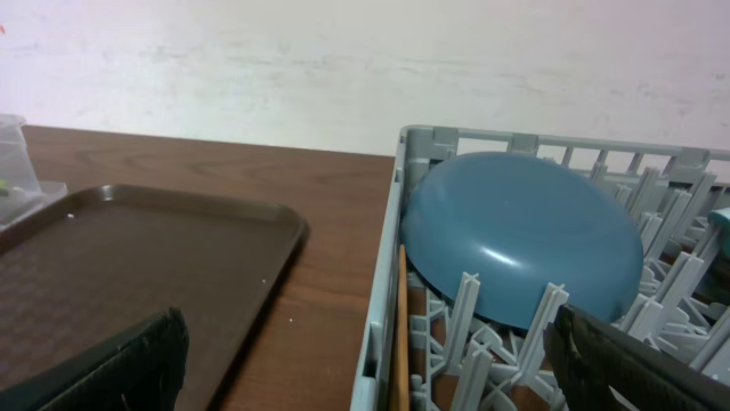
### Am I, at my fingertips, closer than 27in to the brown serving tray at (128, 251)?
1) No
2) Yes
2

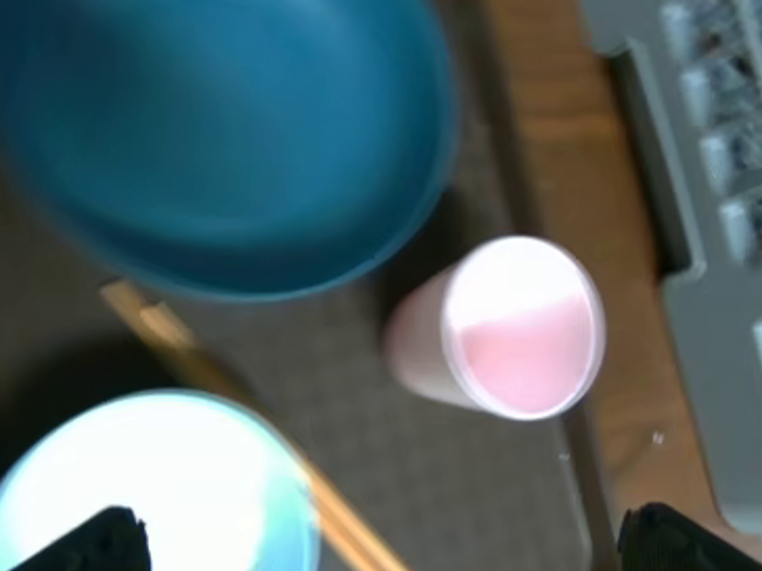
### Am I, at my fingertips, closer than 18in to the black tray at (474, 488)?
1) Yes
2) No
1

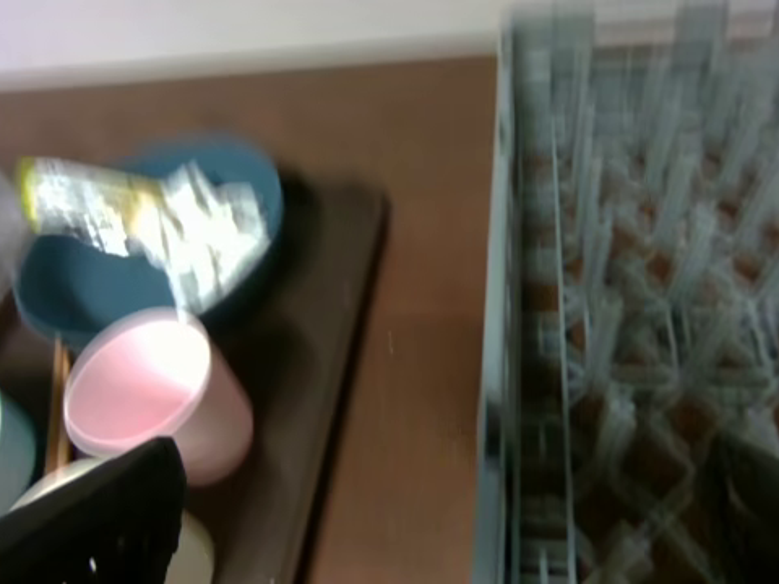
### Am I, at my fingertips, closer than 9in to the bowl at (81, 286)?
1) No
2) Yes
1

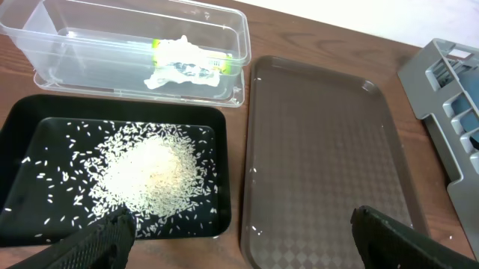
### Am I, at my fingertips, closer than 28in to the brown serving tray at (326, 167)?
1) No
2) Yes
2

